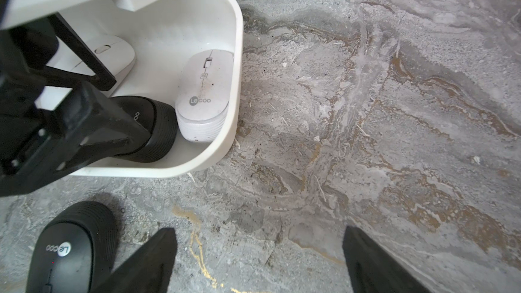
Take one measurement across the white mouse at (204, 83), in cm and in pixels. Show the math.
Actual size ≈ 9.5 cm
Edge pixels: (196, 141), (209, 50)
Apparent size = √((209 − 196)² + (141 − 50)²) = 92 px
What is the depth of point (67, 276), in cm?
15.8
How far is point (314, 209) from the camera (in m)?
0.184
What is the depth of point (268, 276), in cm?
17.1
